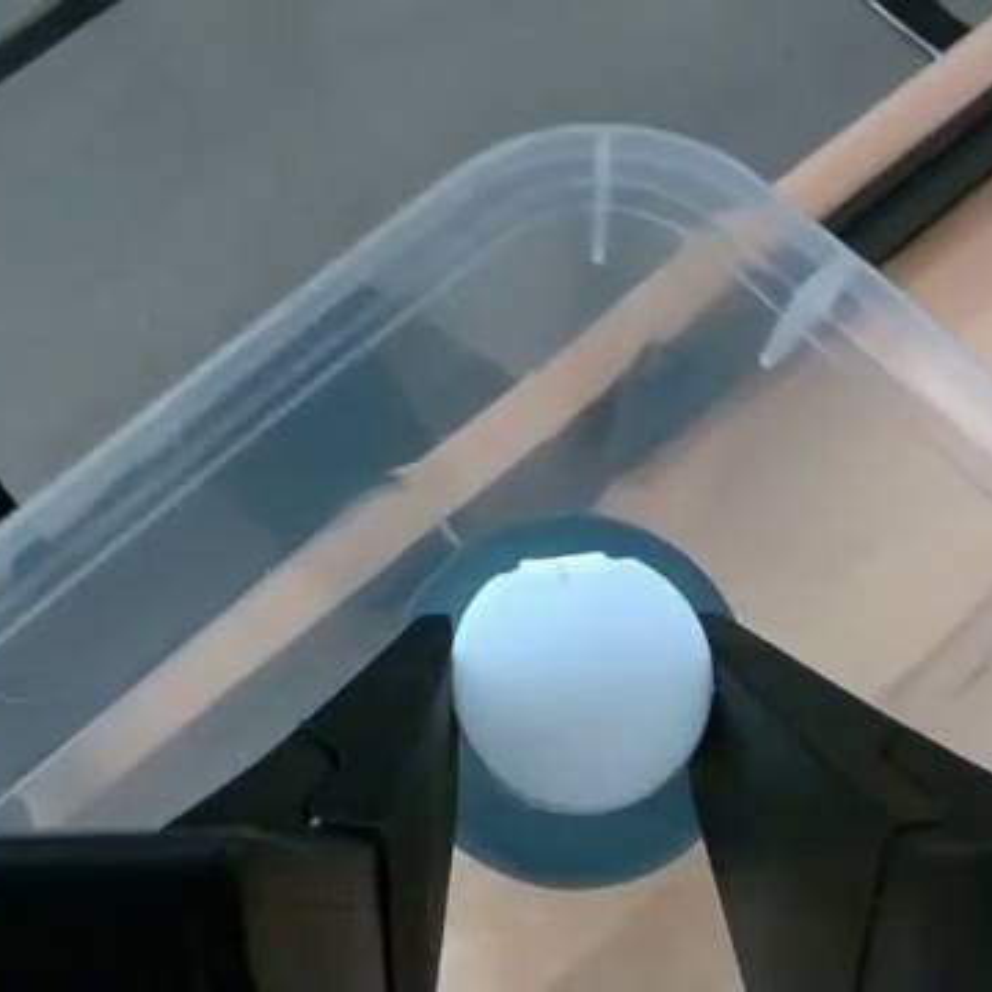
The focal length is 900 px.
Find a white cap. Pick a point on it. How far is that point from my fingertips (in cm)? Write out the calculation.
Where the fingertips would meet: pixel (578, 661), depth: about 11.0 cm
White cap: pixel (580, 637), depth: about 9.1 cm
Forward = object depth - fingertip depth = 9.1 - 11.0 = -1.9 cm
Right of the fingertips: about -0.2 cm
Down from the fingertips: about -0.6 cm
Straight-line distance = sqrt(forward^2 + right^2 + down^2) = sqrt((-1.9)^2 + (-0.2)^2 + (-0.6)^2) = 2.0 cm
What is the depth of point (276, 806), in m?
0.06
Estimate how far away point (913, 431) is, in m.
0.27
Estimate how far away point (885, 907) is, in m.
0.06
